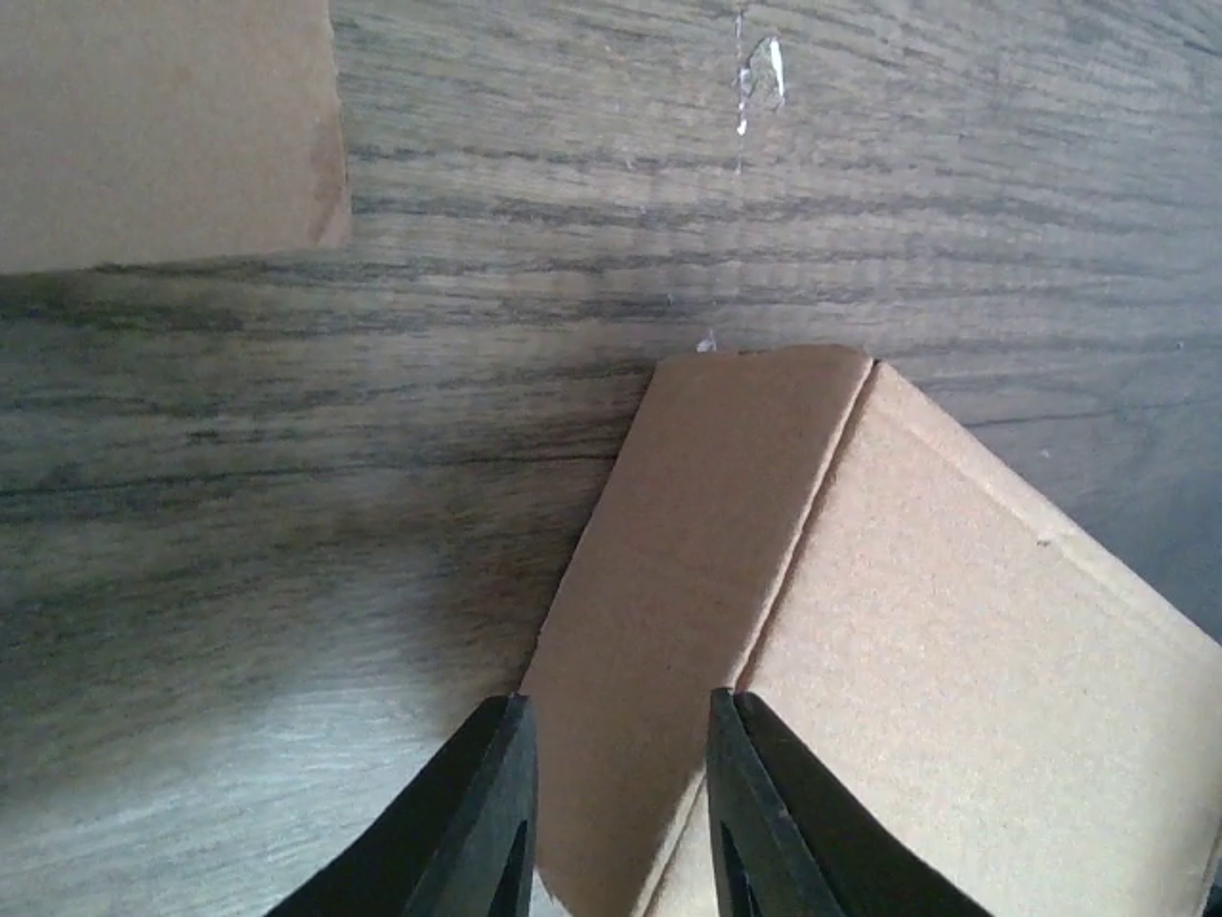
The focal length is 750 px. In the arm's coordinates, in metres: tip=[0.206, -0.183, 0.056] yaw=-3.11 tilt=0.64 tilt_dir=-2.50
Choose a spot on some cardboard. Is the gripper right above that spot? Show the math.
Cardboard: pixel (804, 539)
Going straight down, the gripper lands at: (481, 634)
Offset right in the picture ≈ 0.028 m
Offset up in the picture ≈ 0.023 m
Picture right, in the arm's axes = (cos(yaw), sin(yaw)) = (cos(-3.11), sin(-3.11)) = (-1.000, -0.032)
Picture up, in the arm's axes = (-sin(yaw), cos(yaw)) = (0.032, -1.000)
Move = offset right × picture right + offset up × picture up = 0.028 × (-1.000, -0.032) + 0.023 × (0.032, -1.000) = (-0.027, -0.024) m
New position = tip + move = (0.206, -0.183) + (-0.027, -0.024) = (0.179, -0.207) m
Distance to move = √((-0.027)² + (-0.024)²) = 0.036 m
Lined up (within 0.02 m)? 0.036 ≥ 0.02, so no
